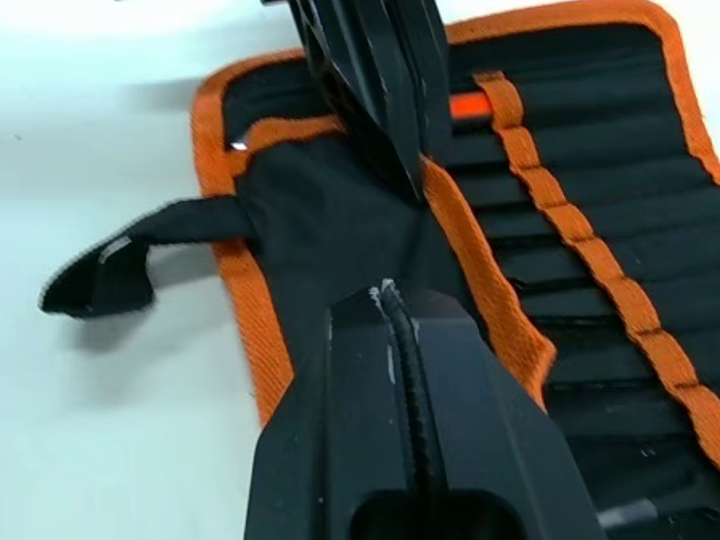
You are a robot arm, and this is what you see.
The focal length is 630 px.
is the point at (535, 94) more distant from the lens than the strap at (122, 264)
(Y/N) Y
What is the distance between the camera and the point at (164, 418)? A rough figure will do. 13 centimetres
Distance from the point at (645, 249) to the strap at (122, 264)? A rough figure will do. 13 centimetres
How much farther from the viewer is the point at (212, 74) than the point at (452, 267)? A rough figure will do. 3 centimetres
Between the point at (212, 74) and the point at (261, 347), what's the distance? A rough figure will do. 9 centimetres
